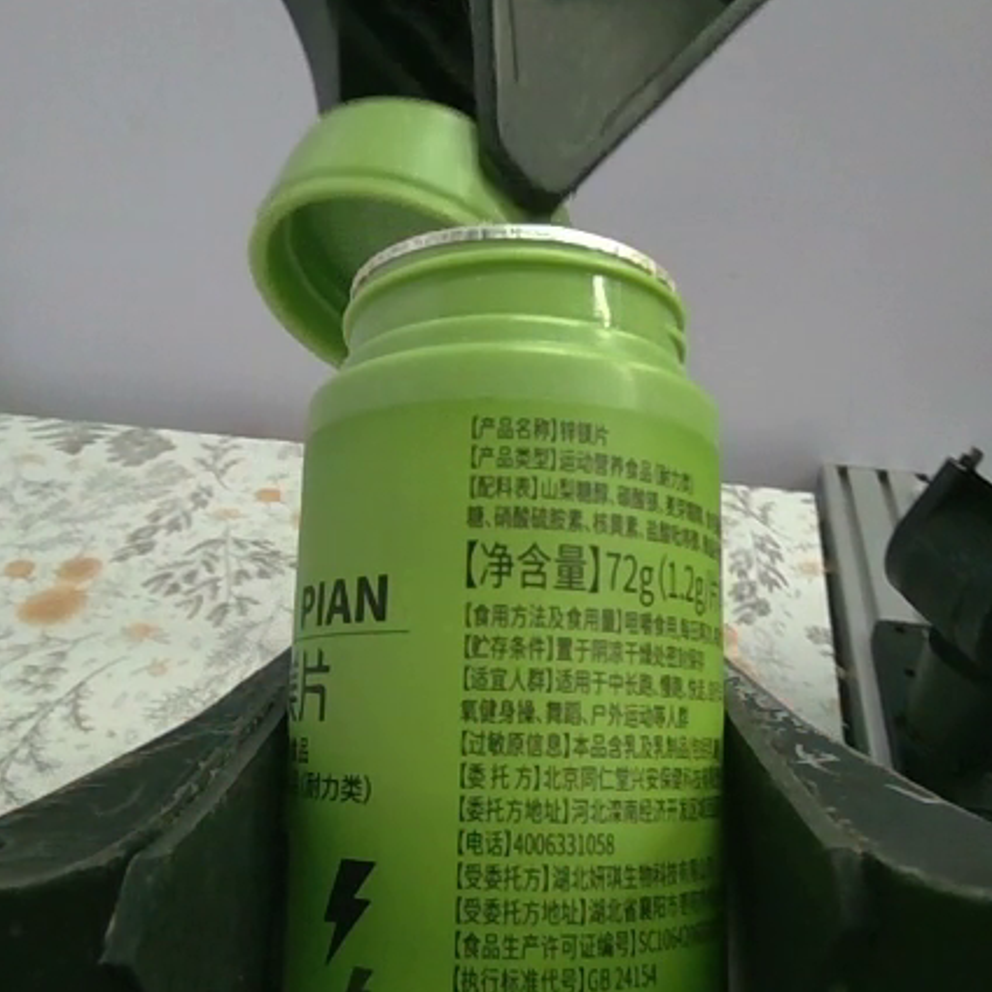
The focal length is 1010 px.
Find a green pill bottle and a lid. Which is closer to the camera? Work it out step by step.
Green pill bottle: pixel (503, 722), depth ≈ 9.3 cm
Lid: pixel (386, 180), depth ≈ 13.6 cm
Depths: 9.3 < 13.6
Closer to the camera: green pill bottle
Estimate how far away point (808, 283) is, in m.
0.72
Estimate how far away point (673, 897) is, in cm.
9.7
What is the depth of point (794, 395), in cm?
76.5
